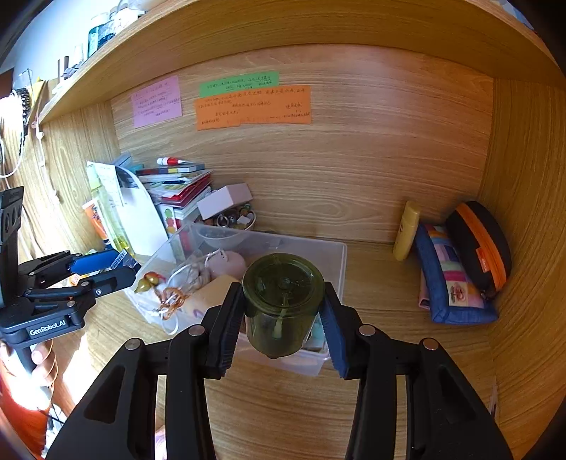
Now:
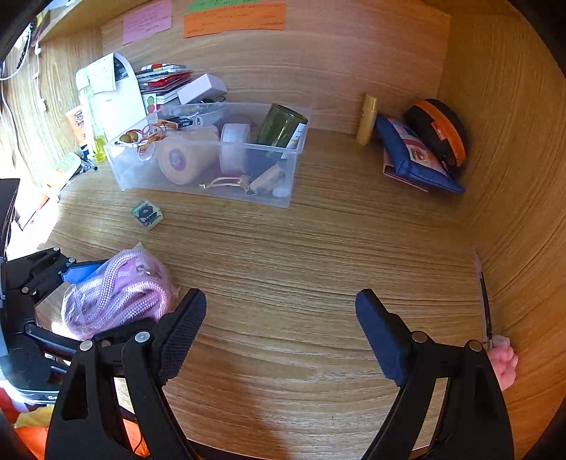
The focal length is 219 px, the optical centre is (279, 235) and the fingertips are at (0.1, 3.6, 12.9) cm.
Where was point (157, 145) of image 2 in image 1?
[179, 312]
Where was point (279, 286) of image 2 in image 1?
[303, 454]
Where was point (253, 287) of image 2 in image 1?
[281, 455]
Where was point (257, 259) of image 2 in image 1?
[286, 431]
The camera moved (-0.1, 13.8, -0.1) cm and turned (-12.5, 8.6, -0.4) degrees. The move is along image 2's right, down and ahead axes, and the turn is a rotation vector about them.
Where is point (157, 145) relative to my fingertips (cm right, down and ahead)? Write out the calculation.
Same point in image 1: (179, 312)
Lens distortion: too large to triangulate
Depth by eye ≈ 19.7 cm
Right of the camera ≈ -13.3 cm
Down from the camera ≈ -9.8 cm
Offset = (right, down, depth) - fingertips = (-13.3, -9.8, 19.7) - (0.1, 3.6, 12.9) = (-13.4, -13.4, 6.8) cm
Between the fingers? no
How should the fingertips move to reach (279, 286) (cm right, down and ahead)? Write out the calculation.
Same point in image 1: (303, 454)
Lens distortion: too large to triangulate
Depth by eye ≈ 17.7 cm
Right of the camera = (x - centre x) × depth / focal length = (279 - 279) × 17.7 / 219 = 0.0 cm
Down from the camera = (y - centre y) × depth / focal length = (286 - 235) × 17.7 / 219 = 4.1 cm
Offset = (right, down, depth) - fingertips = (0.0, 4.1, 17.7) - (0.1, 3.6, 12.9) = (-0.1, 0.5, 4.8) cm
Between the fingers? no
